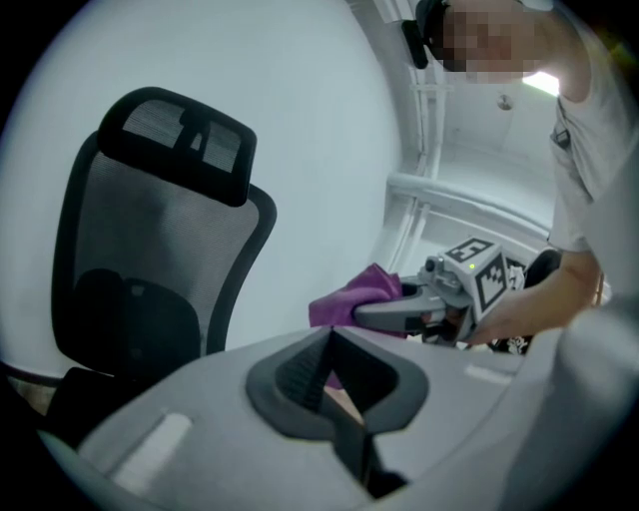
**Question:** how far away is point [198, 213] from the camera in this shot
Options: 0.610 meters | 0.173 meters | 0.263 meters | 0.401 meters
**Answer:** 0.263 meters

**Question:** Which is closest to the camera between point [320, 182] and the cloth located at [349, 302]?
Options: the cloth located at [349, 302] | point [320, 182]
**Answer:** the cloth located at [349, 302]

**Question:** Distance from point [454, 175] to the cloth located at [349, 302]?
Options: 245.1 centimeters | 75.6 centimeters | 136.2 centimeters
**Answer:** 245.1 centimeters

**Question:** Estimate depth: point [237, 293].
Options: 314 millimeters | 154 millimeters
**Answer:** 314 millimeters

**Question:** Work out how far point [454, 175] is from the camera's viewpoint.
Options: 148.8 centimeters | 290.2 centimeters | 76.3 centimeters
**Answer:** 148.8 centimeters

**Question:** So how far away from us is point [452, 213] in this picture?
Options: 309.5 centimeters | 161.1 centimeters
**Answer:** 161.1 centimeters

